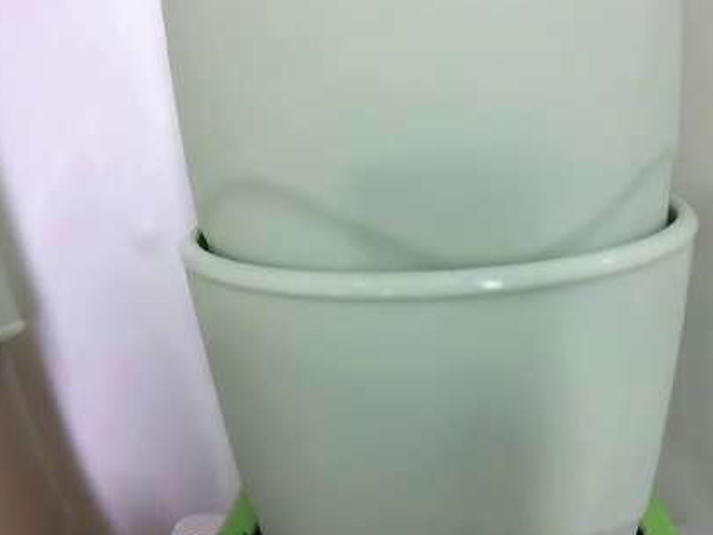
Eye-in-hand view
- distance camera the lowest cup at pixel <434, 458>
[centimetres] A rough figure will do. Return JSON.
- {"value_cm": 7}
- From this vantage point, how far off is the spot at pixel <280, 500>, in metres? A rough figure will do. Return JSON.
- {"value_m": 0.08}
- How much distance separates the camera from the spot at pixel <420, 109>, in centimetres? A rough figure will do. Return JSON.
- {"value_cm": 6}
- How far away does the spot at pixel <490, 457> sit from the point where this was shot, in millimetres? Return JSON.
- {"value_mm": 71}
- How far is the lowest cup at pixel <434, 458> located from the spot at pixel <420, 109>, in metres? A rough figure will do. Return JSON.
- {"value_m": 0.04}
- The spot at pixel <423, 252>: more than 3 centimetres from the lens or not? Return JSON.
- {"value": true}
